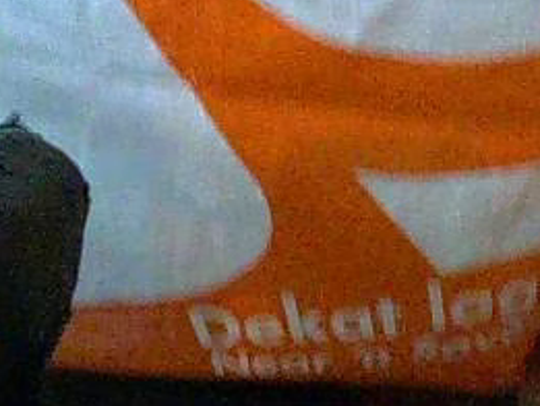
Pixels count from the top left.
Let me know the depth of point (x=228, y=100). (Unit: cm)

17.2 cm

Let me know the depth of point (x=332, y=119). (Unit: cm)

17.4 cm

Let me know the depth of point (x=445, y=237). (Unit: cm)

20.4 cm

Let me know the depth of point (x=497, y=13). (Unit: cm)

15.3 cm

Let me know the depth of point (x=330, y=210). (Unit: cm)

19.6 cm

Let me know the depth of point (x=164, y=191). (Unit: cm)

19.5 cm

